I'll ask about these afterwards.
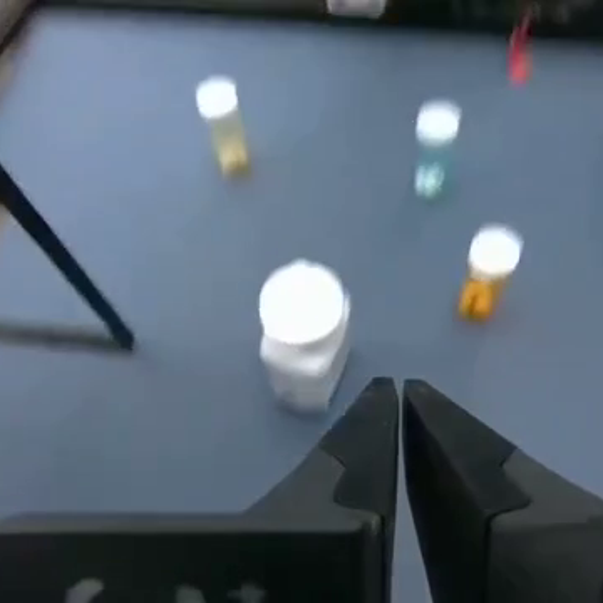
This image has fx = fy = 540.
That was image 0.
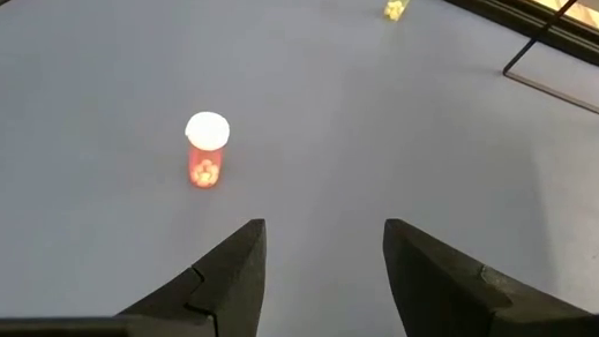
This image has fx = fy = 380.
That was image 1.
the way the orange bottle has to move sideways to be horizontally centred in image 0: left.
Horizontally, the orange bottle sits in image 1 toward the left.
